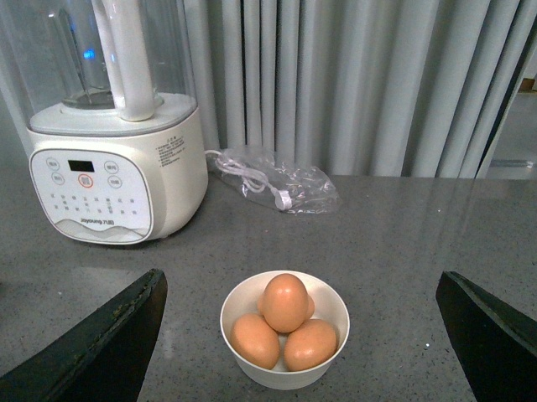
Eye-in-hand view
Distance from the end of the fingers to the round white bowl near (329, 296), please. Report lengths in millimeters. 252
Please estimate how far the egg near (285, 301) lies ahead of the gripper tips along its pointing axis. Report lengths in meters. 0.135
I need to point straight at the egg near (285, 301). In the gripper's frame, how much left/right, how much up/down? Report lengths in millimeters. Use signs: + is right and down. [6, 149]
